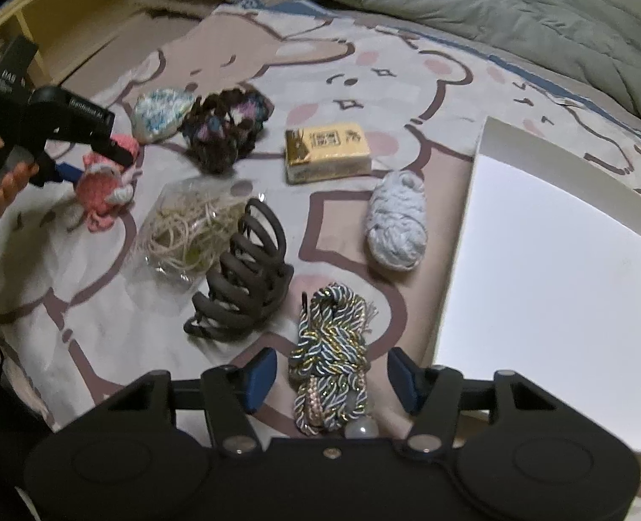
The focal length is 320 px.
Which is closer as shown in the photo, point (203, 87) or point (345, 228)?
point (345, 228)

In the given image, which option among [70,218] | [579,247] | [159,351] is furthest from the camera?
[70,218]

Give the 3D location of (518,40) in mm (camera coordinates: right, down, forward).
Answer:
(420, -490, 454)

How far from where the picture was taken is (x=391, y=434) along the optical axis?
0.17 meters

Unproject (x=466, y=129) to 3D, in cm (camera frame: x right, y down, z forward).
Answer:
(17.0, -15.6, 32.0)

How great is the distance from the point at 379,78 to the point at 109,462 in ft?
1.47

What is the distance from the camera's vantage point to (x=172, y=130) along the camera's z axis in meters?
0.33

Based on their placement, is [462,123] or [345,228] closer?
[345,228]

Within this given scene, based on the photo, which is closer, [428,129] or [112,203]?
[112,203]

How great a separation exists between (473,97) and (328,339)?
38.3 cm

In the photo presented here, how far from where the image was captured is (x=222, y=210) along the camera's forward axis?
22.5cm

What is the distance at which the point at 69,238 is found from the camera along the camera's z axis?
262mm

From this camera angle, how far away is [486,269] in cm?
23.0

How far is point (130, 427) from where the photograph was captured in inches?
2.08

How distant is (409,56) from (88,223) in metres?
0.49

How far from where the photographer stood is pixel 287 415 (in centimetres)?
18.0

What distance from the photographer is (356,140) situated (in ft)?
0.88

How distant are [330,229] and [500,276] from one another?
0.15 meters

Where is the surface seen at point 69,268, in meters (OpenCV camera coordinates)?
(-0.252, 0.004, 0.241)

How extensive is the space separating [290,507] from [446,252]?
235mm

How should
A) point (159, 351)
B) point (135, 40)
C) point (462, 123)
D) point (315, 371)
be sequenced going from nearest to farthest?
point (315, 371)
point (159, 351)
point (462, 123)
point (135, 40)

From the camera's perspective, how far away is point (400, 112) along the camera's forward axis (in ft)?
1.09
